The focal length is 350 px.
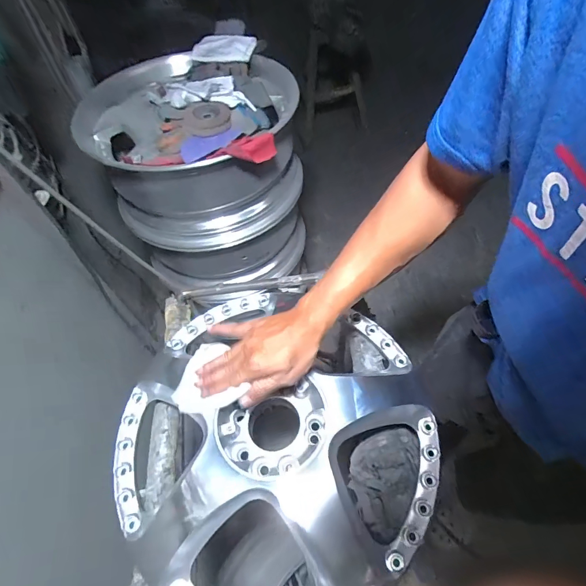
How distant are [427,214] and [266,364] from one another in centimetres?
25.0

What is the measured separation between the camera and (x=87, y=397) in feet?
2.39

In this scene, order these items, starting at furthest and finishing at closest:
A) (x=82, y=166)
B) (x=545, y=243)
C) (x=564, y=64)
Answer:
(x=82, y=166)
(x=545, y=243)
(x=564, y=64)

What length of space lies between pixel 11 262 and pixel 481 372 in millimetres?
775

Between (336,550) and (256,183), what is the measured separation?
2.089 ft

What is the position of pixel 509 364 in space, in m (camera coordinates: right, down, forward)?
(0.270, 0.089, 0.436)

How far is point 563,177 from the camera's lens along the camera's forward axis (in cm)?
22.4

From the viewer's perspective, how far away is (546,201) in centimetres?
24.4

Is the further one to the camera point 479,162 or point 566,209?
point 479,162

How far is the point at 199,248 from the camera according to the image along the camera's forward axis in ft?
2.59

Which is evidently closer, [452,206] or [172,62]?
[452,206]

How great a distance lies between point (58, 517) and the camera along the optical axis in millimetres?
656

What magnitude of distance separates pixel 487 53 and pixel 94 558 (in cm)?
91.9

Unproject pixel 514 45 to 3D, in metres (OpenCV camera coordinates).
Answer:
(0.137, -0.152, 0.216)

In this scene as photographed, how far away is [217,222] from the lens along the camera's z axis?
30.35 inches

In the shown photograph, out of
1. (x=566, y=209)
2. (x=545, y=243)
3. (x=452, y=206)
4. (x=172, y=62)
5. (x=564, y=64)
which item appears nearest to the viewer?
(x=564, y=64)

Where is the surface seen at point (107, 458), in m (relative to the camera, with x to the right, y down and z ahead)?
(-0.385, 0.345, 0.729)

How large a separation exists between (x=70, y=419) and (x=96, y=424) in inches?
1.96

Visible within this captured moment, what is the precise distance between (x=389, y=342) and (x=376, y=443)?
0.14 metres

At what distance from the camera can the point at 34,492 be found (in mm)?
648

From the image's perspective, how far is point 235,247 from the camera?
2.668ft

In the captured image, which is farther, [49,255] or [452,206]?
[49,255]

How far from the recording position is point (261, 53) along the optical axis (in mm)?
823
